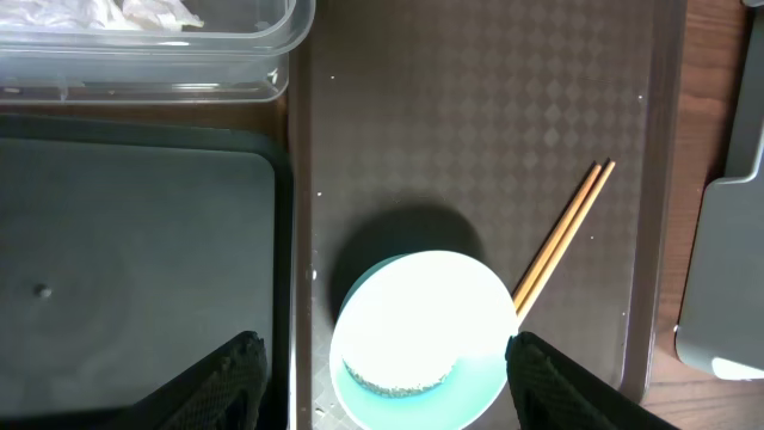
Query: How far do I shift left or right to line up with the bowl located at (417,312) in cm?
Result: 2 cm right
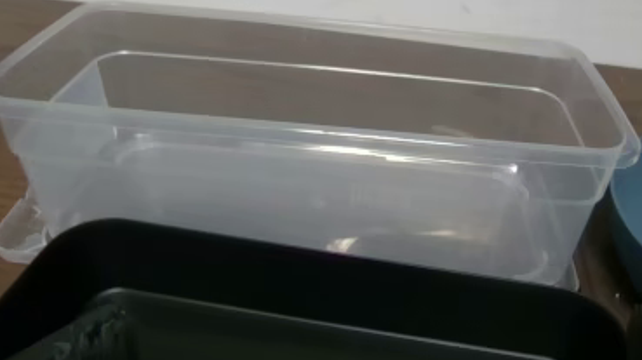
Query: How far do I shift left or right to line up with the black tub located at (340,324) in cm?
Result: 2 cm left
